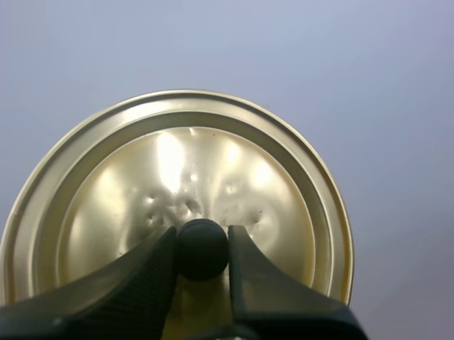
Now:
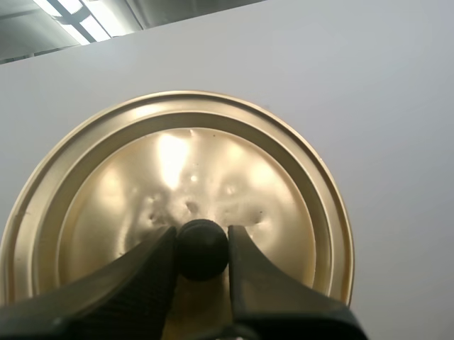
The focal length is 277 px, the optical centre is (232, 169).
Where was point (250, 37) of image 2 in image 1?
out of view
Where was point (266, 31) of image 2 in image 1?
out of view
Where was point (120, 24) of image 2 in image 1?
out of view
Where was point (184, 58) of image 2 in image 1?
out of view
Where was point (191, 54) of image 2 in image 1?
out of view
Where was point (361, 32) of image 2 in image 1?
out of view
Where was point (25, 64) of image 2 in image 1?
out of view
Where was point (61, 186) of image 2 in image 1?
moved
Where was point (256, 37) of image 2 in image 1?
out of view
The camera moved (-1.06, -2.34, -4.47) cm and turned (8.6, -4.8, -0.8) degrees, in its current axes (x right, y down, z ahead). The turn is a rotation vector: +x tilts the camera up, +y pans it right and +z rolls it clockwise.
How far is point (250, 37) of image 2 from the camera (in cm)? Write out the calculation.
In image 1: out of view, so can't triangulate
Depth by eye ≈ 34.6 cm
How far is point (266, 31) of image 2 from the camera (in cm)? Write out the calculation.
In image 1: out of view, so can't triangulate
Depth by eye ≈ 34.7 cm
